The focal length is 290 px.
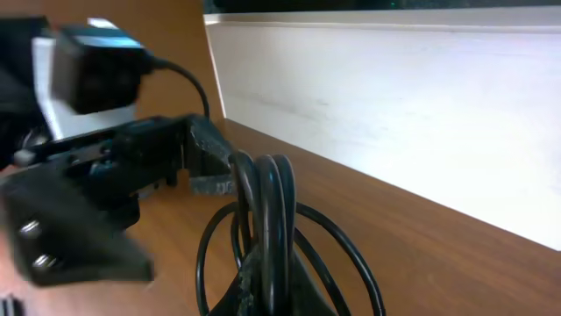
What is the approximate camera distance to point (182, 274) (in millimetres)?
556

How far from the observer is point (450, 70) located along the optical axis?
1.679ft

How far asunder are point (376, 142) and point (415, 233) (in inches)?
8.95

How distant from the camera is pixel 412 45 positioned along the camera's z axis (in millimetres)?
541

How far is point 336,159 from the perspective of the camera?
0.824m

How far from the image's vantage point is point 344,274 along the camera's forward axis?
52.0cm

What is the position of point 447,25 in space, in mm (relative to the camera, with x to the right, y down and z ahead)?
(294, -229, 491)

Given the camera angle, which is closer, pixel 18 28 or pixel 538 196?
pixel 18 28

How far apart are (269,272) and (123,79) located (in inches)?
5.99

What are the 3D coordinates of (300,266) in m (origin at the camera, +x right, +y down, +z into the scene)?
(0.006, 0.029, 0.076)

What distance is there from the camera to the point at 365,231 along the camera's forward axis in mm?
599

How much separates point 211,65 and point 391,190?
0.759 metres

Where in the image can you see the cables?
[262, 202]

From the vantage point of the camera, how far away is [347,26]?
2.039 ft

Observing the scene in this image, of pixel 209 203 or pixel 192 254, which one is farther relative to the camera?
pixel 209 203

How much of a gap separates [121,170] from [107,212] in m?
0.029

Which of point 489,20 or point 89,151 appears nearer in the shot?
point 89,151

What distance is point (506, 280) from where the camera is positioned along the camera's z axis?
0.477 m
